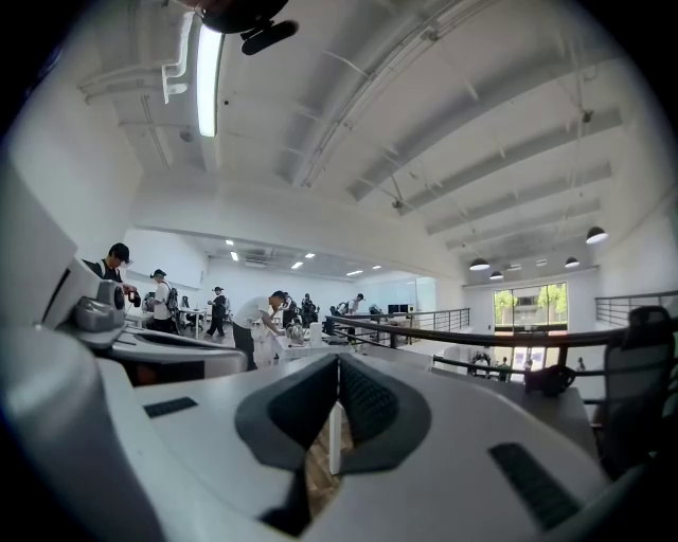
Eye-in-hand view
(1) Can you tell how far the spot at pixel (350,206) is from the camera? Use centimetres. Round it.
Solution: 334
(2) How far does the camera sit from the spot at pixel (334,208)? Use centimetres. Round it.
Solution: 312
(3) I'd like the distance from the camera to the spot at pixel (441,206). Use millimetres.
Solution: 3666
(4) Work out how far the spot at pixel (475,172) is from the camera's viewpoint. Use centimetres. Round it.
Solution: 233
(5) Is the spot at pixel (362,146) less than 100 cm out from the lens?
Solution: No.
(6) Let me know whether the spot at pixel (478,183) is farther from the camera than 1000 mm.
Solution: Yes.
